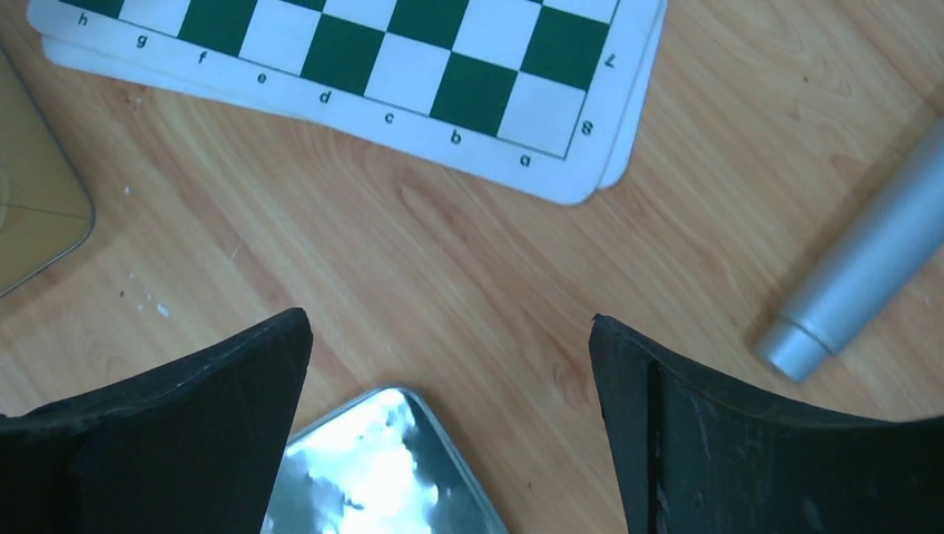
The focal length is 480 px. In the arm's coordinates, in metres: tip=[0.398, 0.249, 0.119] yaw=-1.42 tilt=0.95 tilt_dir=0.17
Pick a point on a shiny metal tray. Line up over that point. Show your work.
Shiny metal tray: at (375, 477)
Spot straight below the gripper: (466, 312)
Error right in the picture ≈ -0.048 m
Error up in the picture ≈ -0.086 m
Picture right, in the arm's axes = (cos(yaw), sin(yaw)) = (cos(-1.42), sin(-1.42)) = (0.150, -0.989)
Picture up, in the arm's axes = (-sin(yaw), cos(yaw)) = (0.989, 0.150)
Move = error right · picture right + error up · picture up = -0.048 · (0.150, -0.989) + (-0.086) · (0.989, 0.150) = (-0.092, 0.035) m
Target = tip + move = (0.398, 0.249) + (-0.092, 0.035) = (0.306, 0.284) m
Length of the move = √((-0.092)² + 0.035²) = 0.098 m
Lined up before moving (within 0.02 m)? 0.098 ≥ 0.02, so no
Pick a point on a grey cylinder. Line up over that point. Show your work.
Grey cylinder: at (893, 238)
Spot straight below the gripper: (466, 312)
Error right in the picture ≈ 0.189 m
Error up in the picture ≈ 0.031 m
Picture right, in the arm's axes = (cos(yaw), sin(yaw)) = (cos(-1.42), sin(-1.42)) = (0.150, -0.989)
Picture up, in the arm's axes = (-sin(yaw), cos(yaw)) = (0.989, 0.150)
Move = error right · picture right + error up · picture up = 0.189 · (0.150, -0.989) + 0.031 · (0.989, 0.150) = (0.059, -0.182) m
Target = tip + move = (0.398, 0.249) + (0.059, -0.182) = (0.457, 0.067) m
Length of the move = √(0.059² + (-0.182)²) = 0.191 m
Lined up before moving (within 0.02 m)? 0.191 ≥ 0.02, so no
